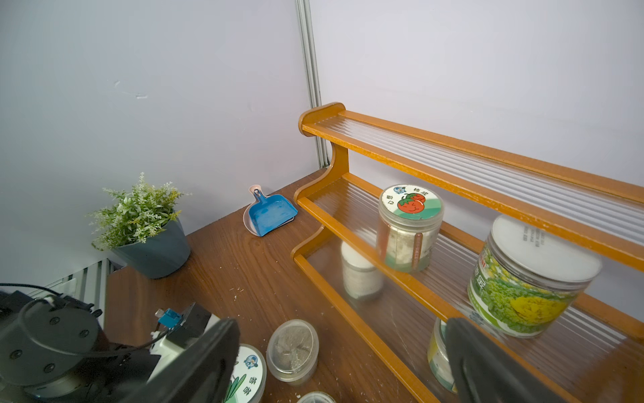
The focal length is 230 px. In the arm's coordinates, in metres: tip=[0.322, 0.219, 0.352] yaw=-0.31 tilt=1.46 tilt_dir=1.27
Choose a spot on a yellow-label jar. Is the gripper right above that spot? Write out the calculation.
Yellow-label jar: at (437, 352)
Going straight down, the gripper lands: below the picture
Offset right in the picture ≈ 0.128 m
Offset up in the picture ≈ 0.106 m
Picture right, in the arm's axes = (cos(yaw), sin(yaw)) = (cos(-0.31), sin(-0.31)) = (0.952, -0.305)
Picture up, in the arm's axes = (-sin(yaw), cos(yaw)) = (0.305, 0.952)
Move = offset right × picture right + offset up × picture up = 0.128 × (0.952, -0.305) + 0.106 × (0.305, 0.952) = (0.154, 0.062) m
New position = tip + move = (0.322, 0.219) + (0.154, 0.062) = (0.476, 0.281) m
Distance to move = √(0.154² + 0.062²) = 0.166 m
Lined up (within 0.02 m)? 0.166 ≥ 0.02, so no
